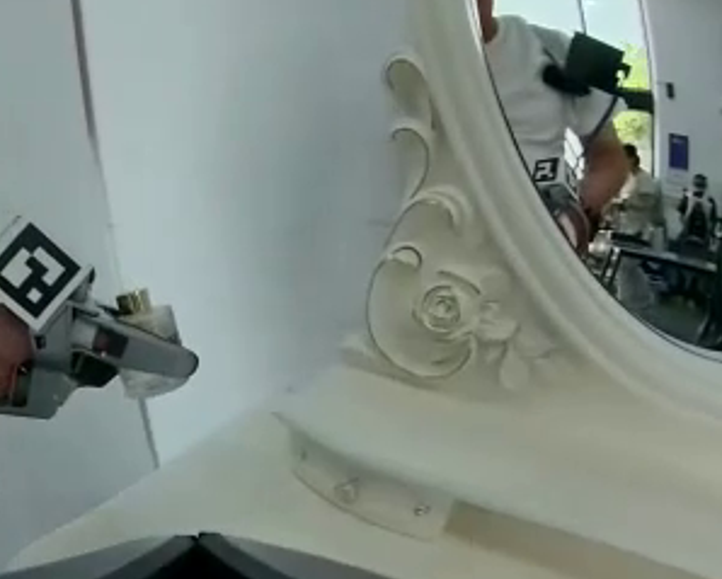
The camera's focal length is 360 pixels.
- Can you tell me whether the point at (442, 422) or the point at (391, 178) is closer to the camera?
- The point at (442, 422)
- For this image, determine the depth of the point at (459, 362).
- 40.7 centimeters
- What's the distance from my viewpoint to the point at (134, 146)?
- 66.1 centimeters
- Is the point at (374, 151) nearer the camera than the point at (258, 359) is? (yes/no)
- Yes
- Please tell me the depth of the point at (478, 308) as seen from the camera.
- 38.3 centimeters
